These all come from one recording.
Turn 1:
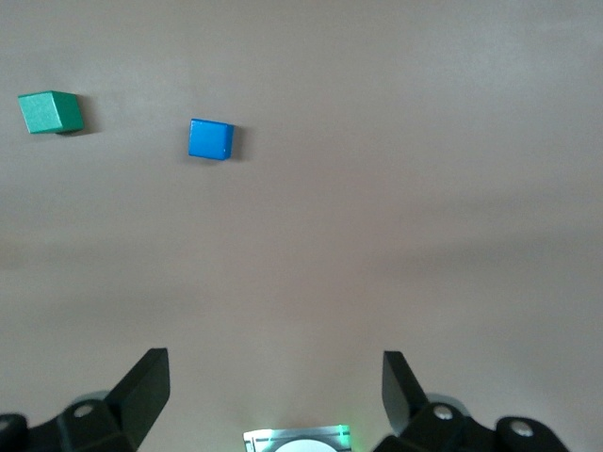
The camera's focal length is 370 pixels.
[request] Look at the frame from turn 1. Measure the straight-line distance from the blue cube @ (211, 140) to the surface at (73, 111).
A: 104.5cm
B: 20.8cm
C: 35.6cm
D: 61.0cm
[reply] B
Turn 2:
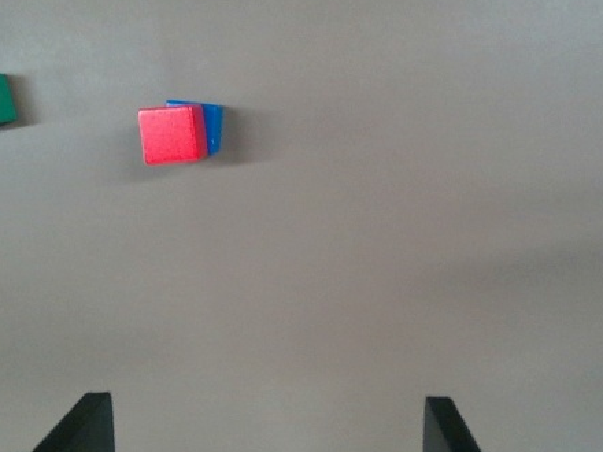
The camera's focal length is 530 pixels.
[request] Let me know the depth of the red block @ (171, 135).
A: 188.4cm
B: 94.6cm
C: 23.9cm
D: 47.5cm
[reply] D
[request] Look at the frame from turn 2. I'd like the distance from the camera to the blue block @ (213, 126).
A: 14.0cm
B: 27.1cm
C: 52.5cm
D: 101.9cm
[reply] C
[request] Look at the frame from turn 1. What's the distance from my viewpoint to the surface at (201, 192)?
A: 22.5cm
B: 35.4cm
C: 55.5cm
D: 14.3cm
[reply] C
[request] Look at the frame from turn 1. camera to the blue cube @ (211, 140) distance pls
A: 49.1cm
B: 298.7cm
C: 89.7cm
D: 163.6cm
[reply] A
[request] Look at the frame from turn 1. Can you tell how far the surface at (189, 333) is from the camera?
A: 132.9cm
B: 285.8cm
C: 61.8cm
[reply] C
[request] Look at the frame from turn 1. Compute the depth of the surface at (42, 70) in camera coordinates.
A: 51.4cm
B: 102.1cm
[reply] A
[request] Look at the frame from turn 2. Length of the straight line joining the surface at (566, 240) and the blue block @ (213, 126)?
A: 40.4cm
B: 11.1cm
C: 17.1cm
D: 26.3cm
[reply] A
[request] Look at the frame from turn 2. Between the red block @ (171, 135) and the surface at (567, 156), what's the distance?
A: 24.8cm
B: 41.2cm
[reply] B
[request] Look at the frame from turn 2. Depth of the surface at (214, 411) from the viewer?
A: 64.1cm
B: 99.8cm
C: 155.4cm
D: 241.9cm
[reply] A
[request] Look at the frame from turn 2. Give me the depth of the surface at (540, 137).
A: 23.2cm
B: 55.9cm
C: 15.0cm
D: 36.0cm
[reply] B
